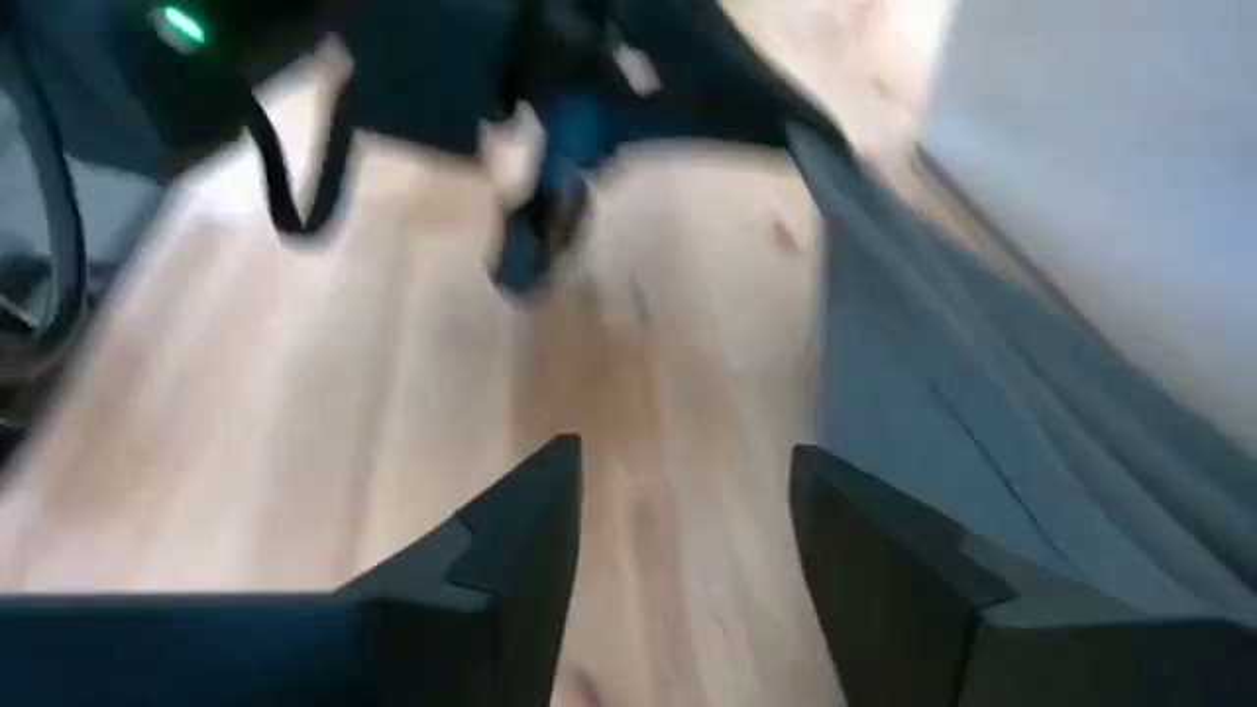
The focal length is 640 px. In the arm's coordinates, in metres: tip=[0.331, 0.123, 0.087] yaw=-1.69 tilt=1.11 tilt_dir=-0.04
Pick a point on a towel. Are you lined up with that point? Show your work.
Towel: at (983, 395)
Where the gripper would land, going straight down: (718, 651)
Gap right in the image: about 0.101 m
Gap up in the image: about 0.084 m
Image right, in the arm's axes = (cos(yaw), sin(yaw)) = (cos(-1.69), sin(-1.69)) = (-0.119, -0.993)
Image up, in the arm's axes = (-sin(yaw), cos(yaw)) = (0.993, -0.119)
Move = gap right * image right + gap up * image up = 0.101 * (-0.119, -0.993) + 0.084 * (0.993, -0.119) = (0.071, -0.110) m
New position = tip + move = (0.331, 0.123) + (0.071, -0.110) = (0.402, 0.013) m
Length of the move = sqrt(0.071^2 + (-0.110)^2) = 0.131 m
Lined up (within 0.02 m)? 0.131 >= 0.02, so no
